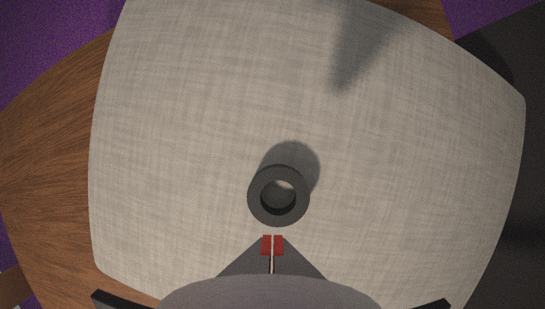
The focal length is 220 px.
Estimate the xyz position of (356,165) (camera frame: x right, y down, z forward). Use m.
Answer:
(0.081, 0.011, 0.204)

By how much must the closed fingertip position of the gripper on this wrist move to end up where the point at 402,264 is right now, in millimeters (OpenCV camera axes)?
(159, 81, 97)

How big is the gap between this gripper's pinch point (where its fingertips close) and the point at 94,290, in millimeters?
359

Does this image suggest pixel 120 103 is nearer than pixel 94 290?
Yes

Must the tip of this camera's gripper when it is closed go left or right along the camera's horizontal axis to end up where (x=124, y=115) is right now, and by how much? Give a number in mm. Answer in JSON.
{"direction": "left", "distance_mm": 161}

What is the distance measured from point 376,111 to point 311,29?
102 mm

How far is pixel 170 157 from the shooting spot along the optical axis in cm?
20.6

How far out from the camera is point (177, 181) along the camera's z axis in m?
0.208

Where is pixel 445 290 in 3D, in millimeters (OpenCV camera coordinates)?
(265, 208, 221)

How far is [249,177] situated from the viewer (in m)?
0.206

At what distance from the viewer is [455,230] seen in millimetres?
210

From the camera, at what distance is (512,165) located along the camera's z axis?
0.655ft

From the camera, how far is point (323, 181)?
20.6 cm

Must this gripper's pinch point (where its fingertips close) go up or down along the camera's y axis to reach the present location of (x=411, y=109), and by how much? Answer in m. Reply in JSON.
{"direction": "up", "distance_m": 0.099}

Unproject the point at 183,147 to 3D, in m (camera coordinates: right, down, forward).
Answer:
(-0.087, -0.007, 0.204)

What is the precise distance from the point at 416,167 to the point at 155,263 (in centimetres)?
31.8

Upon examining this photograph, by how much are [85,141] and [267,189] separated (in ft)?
0.770

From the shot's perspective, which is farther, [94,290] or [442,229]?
[94,290]

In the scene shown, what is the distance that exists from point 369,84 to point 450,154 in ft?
0.435

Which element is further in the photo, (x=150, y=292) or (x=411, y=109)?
(x=150, y=292)

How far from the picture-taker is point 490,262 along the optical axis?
32.3 centimetres

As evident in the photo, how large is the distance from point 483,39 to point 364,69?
436 millimetres

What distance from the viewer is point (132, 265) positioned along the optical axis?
221 mm

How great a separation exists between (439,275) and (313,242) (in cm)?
21.0

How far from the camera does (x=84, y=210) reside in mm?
218
